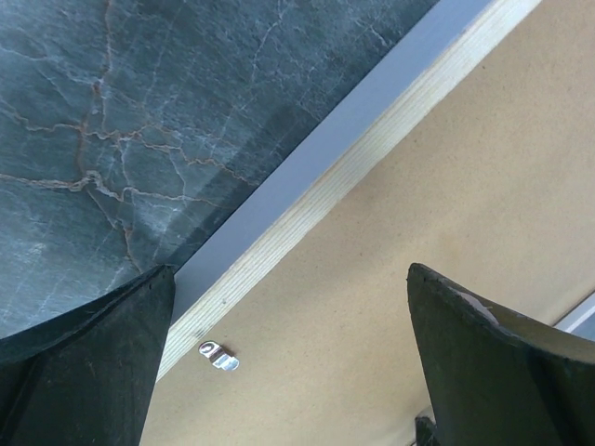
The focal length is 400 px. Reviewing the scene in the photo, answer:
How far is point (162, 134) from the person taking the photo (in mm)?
124

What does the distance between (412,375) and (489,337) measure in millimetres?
215

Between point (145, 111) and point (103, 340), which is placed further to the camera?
point (145, 111)

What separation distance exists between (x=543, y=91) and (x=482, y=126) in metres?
0.033

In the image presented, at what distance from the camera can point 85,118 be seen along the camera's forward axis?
11.2 centimetres

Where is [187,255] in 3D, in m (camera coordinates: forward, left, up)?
(0.154, 0.042, -0.012)

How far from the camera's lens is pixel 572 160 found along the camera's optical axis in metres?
0.216

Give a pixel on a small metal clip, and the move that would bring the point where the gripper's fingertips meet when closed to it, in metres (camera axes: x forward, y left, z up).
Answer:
(218, 354), offset (0.030, 0.033, -0.040)

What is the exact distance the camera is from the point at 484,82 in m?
0.158

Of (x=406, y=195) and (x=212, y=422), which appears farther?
(x=212, y=422)

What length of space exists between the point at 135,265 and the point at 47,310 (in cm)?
3.4

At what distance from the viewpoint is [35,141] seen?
0.360ft

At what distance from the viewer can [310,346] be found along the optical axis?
8.22 inches

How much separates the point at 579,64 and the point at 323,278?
146 millimetres

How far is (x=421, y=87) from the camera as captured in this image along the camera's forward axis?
0.462ft

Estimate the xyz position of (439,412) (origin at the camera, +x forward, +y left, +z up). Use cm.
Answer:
(11.7, -4.2, -5.6)

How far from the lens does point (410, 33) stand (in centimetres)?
14.0

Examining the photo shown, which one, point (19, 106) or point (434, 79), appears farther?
point (434, 79)
